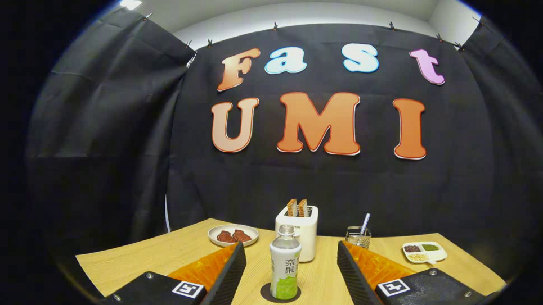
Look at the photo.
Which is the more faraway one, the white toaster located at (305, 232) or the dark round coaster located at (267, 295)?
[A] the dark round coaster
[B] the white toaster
B

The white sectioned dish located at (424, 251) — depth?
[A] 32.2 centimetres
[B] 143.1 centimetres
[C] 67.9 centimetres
A

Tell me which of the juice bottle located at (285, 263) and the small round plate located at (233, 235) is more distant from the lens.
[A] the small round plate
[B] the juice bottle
A

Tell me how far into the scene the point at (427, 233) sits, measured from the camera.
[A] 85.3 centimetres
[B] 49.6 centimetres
B

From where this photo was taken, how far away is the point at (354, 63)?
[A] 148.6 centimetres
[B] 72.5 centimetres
B

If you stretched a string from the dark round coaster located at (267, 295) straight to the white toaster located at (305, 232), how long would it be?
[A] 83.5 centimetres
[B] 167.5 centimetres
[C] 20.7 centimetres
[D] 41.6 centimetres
C

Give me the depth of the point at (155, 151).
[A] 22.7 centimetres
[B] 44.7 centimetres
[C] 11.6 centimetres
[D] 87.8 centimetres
D

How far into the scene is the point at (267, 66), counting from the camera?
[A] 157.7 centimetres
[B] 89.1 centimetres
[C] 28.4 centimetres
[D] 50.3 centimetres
B

